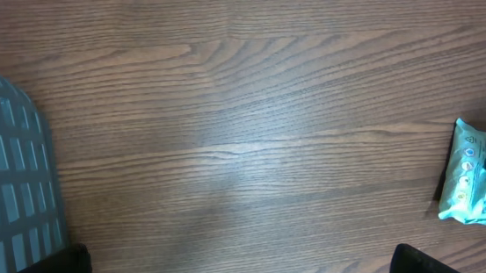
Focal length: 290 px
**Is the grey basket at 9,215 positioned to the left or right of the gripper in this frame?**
left

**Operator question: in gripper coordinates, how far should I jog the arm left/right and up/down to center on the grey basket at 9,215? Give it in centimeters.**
15.8 left; 5.1 down

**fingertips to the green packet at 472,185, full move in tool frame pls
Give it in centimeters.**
28.5 right; 10.6 down; 22.1 forward

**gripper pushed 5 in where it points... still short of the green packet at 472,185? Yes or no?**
Yes.

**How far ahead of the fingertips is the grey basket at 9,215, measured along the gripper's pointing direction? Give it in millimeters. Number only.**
89

